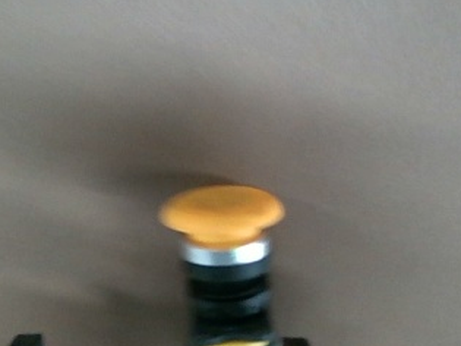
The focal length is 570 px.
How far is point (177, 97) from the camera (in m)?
0.198
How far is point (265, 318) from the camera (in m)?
0.191
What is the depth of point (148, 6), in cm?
19.1
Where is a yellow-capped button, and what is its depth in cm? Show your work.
Location: (220, 214)
Edge pixels: (160, 216), (281, 216)
Size in the image = 281 − 160 = 121 px
True size ≈ 4.0 cm
Depth = focal length × true size ÷ size in the image = 570 × 4.0 ÷ 121 = 18.8 cm
